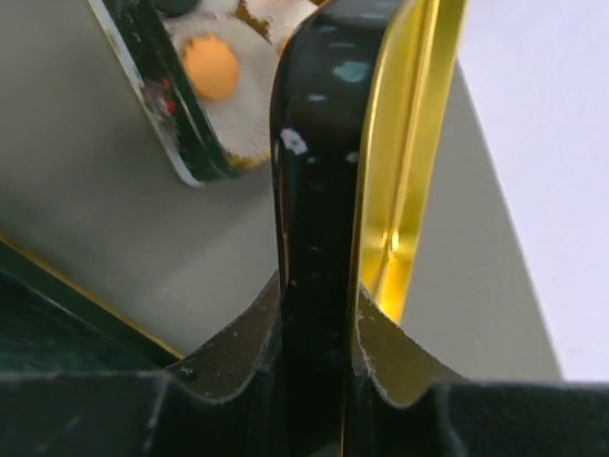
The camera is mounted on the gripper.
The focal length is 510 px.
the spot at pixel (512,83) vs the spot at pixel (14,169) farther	The spot at pixel (512,83).
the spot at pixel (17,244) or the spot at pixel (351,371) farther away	The spot at pixel (17,244).
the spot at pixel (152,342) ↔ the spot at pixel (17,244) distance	3.4 inches.
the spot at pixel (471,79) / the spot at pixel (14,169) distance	18.8 inches.
